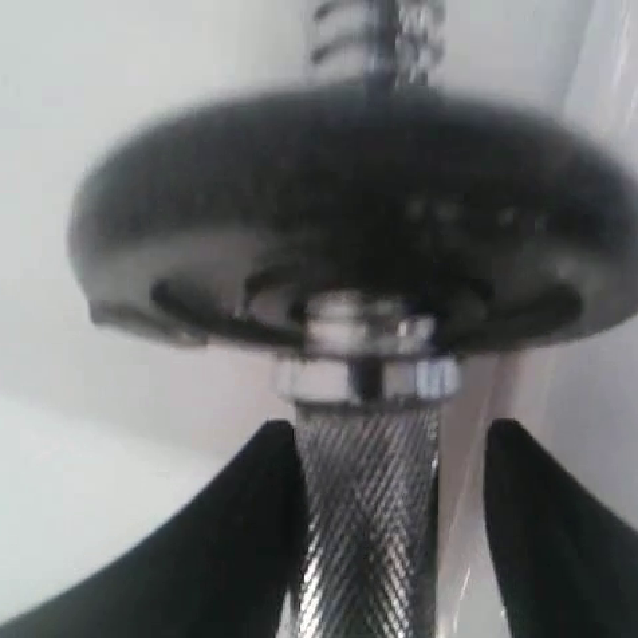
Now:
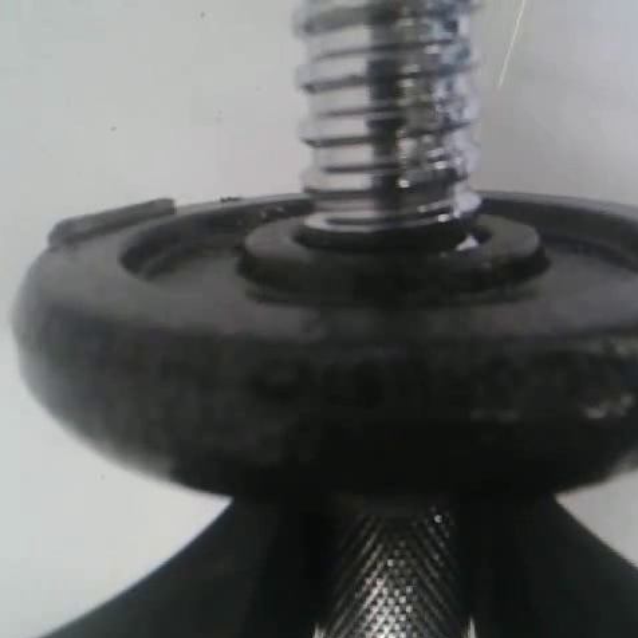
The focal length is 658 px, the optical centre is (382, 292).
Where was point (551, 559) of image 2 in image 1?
on the gripper
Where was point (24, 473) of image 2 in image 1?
[80, 506]
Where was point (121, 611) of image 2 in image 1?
on the gripper
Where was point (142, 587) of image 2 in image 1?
on the gripper
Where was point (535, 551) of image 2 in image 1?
on the gripper
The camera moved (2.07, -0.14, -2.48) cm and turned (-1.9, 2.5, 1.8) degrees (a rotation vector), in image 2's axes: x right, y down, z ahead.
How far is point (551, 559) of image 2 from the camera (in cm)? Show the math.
Same point in image 1: it moves with the camera, so can't triangulate
Depth by eye: about 7.6 cm
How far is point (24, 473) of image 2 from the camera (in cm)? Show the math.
Same point in image 1: (80, 506)
Lens distortion: small
Corrected for the turn = (80, 506) rotated by (1.9, -2.5, -1.8) degrees = (55, 496)
Shift in x = 55 - 24 = 31 px
Pixels from centre = 55 - 382 = -327 px
Depth = (focal length * move right - pixels from centre * move ahead) / shift = (658 * 2.07 - (-327) * (-2.48)) / 31 = (1362.06 - 810.96) / 31 = 551.1 / 31 = 17.8 cm
